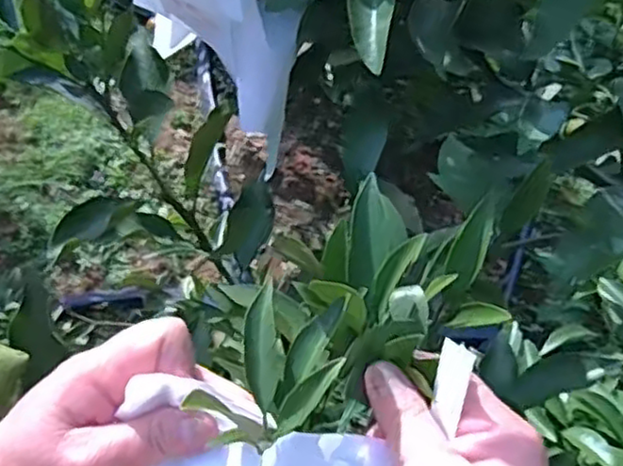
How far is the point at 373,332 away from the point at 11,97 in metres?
1.91

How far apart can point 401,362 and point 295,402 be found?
0.06m

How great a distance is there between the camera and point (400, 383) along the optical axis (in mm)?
301

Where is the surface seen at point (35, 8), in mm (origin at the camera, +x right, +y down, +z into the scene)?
(-167, -135, 415)

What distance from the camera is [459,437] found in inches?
11.23

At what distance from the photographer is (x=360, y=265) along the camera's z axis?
31.7 cm

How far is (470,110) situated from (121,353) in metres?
0.27

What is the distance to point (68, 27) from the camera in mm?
473

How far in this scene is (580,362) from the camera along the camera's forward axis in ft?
1.66

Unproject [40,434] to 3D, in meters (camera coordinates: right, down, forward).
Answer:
(-0.111, 0.082, 0.283)

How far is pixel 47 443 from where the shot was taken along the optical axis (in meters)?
0.28

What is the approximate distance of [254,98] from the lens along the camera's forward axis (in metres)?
0.45

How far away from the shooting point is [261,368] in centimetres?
27.3

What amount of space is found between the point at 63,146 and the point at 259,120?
1582 mm

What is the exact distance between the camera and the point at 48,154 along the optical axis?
189.6 cm

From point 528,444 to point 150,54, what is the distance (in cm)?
39.0

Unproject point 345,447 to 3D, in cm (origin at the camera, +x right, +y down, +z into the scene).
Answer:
(1.3, 8.7, 28.9)
